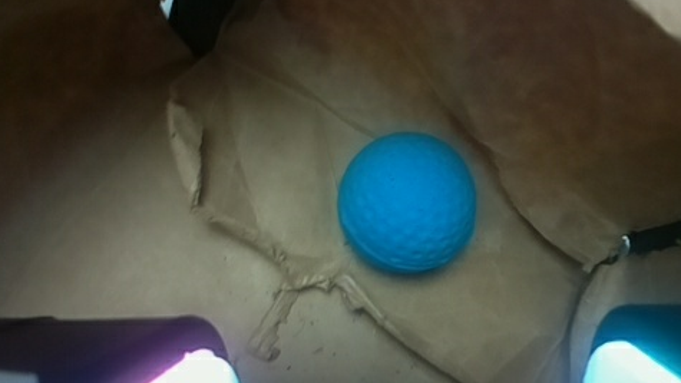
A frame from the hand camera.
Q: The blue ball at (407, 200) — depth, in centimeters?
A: I'd say 13.4 centimeters.
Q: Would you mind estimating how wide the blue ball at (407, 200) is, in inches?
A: I'd put it at 1.6 inches.
